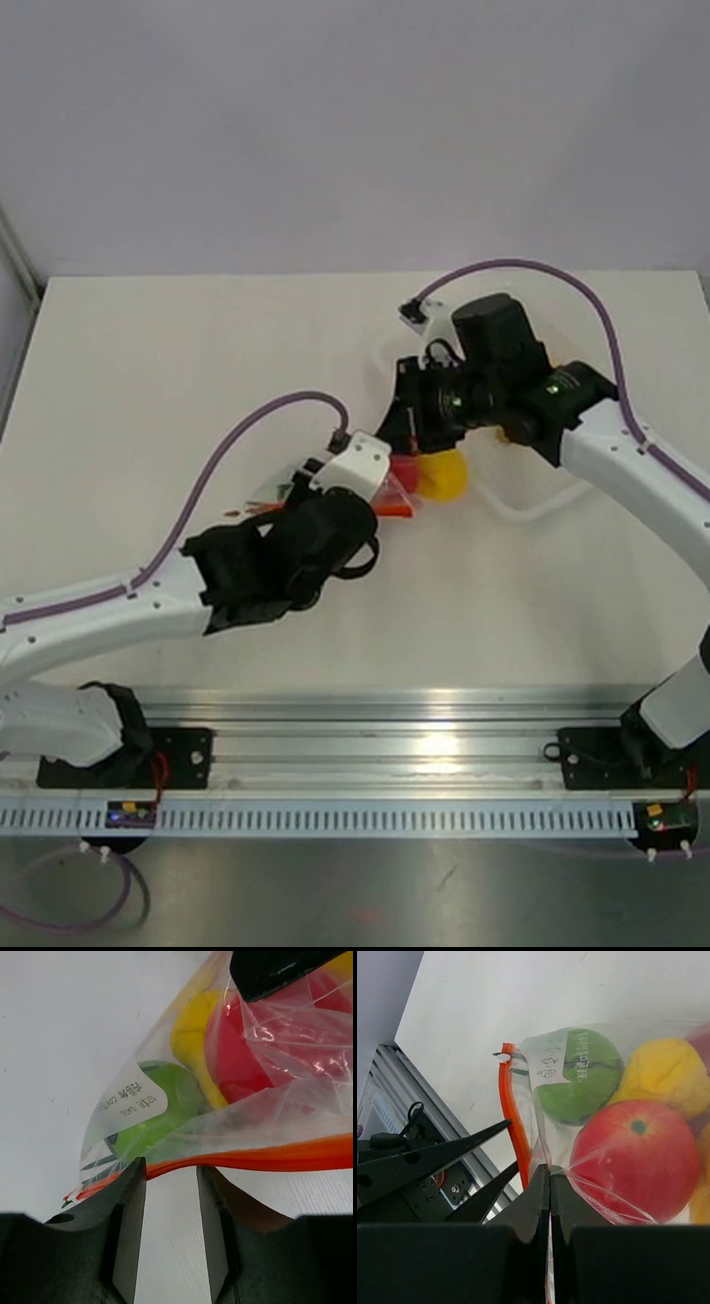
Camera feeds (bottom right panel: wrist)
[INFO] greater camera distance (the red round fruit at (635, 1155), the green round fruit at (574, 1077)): the green round fruit
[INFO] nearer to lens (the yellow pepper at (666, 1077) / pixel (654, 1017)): the yellow pepper at (666, 1077)
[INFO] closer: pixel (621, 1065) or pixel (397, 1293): pixel (397, 1293)
